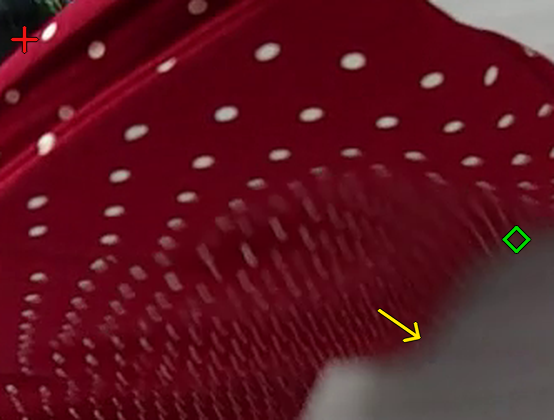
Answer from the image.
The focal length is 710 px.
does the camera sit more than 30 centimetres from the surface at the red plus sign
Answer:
Yep.
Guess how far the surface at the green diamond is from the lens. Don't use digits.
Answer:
Forty-five centimetres.
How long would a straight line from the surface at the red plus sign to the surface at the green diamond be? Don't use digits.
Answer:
Forty-four centimetres.
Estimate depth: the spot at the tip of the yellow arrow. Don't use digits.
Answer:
Forty-nine centimetres.
